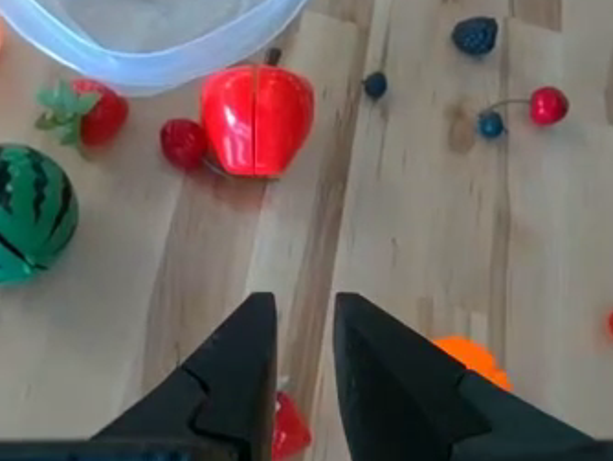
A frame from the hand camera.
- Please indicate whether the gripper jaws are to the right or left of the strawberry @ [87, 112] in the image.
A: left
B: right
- B
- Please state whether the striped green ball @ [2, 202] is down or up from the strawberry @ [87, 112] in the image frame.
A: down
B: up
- A
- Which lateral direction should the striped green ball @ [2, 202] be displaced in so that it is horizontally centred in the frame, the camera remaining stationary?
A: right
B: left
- A
